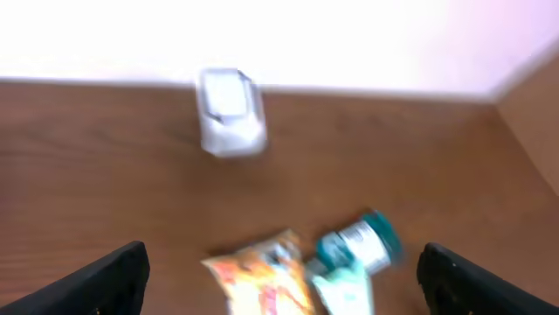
- the surface at (332, 281) range from camera: 37.8 centimeters
- camera range to the surface at (481, 286): 6.6 centimeters
- deeper of the surface at (392, 241) and the surface at (366, 143): The surface at (366, 143)
